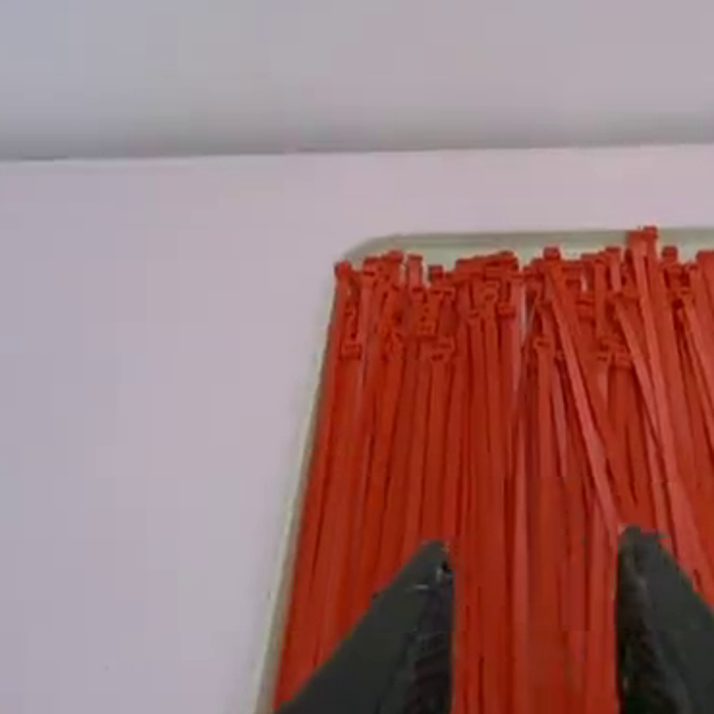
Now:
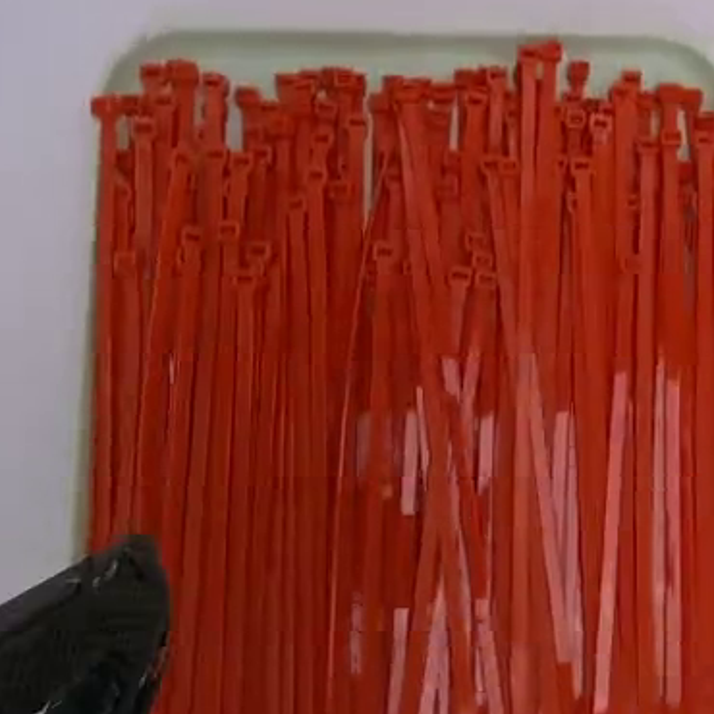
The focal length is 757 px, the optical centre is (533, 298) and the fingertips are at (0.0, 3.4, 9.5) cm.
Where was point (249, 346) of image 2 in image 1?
[440, 395]
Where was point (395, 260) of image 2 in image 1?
[550, 349]
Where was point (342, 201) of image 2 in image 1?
[508, 317]
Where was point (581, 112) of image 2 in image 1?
[677, 268]
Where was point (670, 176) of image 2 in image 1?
out of view
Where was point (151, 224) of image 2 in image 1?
[368, 331]
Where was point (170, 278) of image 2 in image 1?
[381, 360]
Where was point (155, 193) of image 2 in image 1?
[371, 315]
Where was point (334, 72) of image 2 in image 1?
[497, 255]
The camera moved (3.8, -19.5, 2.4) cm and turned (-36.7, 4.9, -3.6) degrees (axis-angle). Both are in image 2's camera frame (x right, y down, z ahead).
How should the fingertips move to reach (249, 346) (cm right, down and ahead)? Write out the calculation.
Same point in image 1: (440, 395)
Lens distortion: small
Corrected for the turn = (440, 395) rotated by (36.7, -4.9, 3.6) degrees = (363, -141)
Disparity in y = -141 - 346 = -487 px
Pixels from centre = -141 - 298 = -439 px
Depth = (focal length * move down - pixels from centre * move ahead) / disparity = (757 * (-19.5) - (-439) * 2.4) / (-487) = (-14761.5 - (-1053.6)) / (-487) = -13707.9 / (-487) = 28.1 cm
Right of the camera = (x - centre x) * depth / focal length = (249 - 533) * 28.1 / 757 = -10.5 cm
Down from the camera = (y - centre y) * depth / focal length = (346 - 298) * 28.1 / 757 = 1.8 cm
From the fingertips = (right, down, depth) - fingertips = (-10.5, 1.8, 28.1) - (0.0, 3.4, 9.5) = (-10.5, -1.6, 18.6) cm
Would the fingertips close on that exact spot? no
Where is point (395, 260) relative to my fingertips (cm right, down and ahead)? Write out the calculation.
Same point in image 1: (550, 349)
Lens distortion: small
Corrected for the turn = (550, 349) rotated by (36.7, -4.9, 3.6) degrees = (494, -192)
Disparity in y = -192 - 260 = -452 px
Pixels from centre = -192 - 298 = -490 px
Depth = (focal length * move down - pixels from centre * move ahead) / disparity = (757 * (-19.5) - (-490) * 2.4) / (-452) = (-14761.5 - (-1176)) / (-452) = -13585.5 / (-452) = 30.1 cm
Right of the camera = (x - centre x) * depth / focal length = (395 - 533) * 30.1 / 757 = -5.5 cm
Down from the camera = (y - centre y) * depth / focal length = (260 - 298) * 30.1 / 757 = -1.5 cm
From the fingertips = (right, down, depth) - fingertips = (-5.5, -1.5, 30.1) - (0.0, 3.4, 9.5) = (-5.5, -4.9, 20.6) cm
Would the fingertips close on that exact spot? no
